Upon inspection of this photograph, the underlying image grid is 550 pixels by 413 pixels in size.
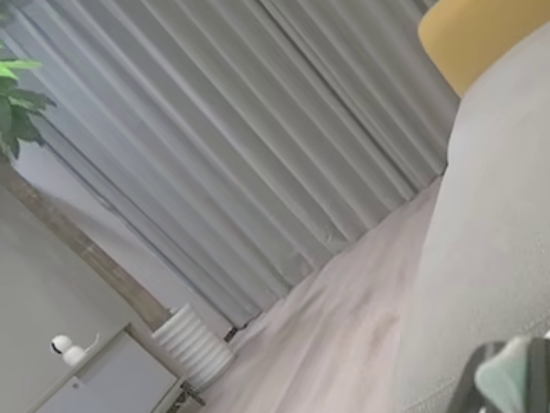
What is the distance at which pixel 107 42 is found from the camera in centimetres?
404.0

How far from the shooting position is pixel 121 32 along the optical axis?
4.005m

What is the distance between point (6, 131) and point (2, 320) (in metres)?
0.819

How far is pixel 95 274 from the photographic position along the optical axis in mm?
3778

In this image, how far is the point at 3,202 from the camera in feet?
12.266

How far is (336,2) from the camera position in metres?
3.625

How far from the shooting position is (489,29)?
2.613 m

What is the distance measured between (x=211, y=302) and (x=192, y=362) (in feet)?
2.803

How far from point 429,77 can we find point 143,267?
6.112 feet

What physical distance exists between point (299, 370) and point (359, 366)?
0.518 meters

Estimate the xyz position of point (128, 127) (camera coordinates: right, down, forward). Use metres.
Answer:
(-0.719, -0.396, 4.150)

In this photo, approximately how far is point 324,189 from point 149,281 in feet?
3.476

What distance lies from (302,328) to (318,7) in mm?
1612

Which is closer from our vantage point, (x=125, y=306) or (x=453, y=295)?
(x=453, y=295)

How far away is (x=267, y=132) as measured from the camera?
3936 millimetres

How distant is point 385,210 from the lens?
12.670 ft

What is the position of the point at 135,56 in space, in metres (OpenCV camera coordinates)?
(-0.652, -0.737, 4.018)

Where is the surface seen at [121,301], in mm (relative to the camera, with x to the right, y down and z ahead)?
(-722, 479, 3774)

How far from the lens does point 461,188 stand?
3.644 feet
